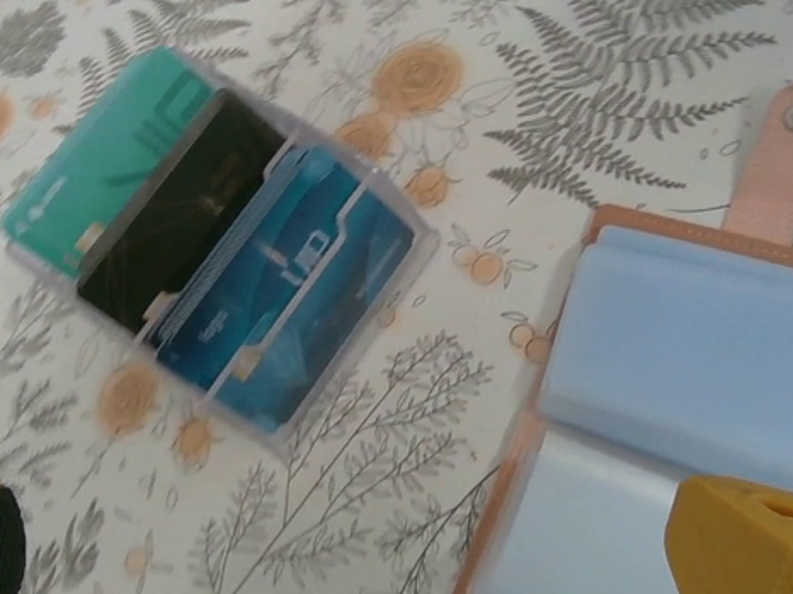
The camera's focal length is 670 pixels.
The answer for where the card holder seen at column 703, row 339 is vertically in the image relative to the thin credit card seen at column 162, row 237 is down.
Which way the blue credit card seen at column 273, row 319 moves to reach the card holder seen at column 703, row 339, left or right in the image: right.
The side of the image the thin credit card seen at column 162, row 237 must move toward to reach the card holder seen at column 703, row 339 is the right.
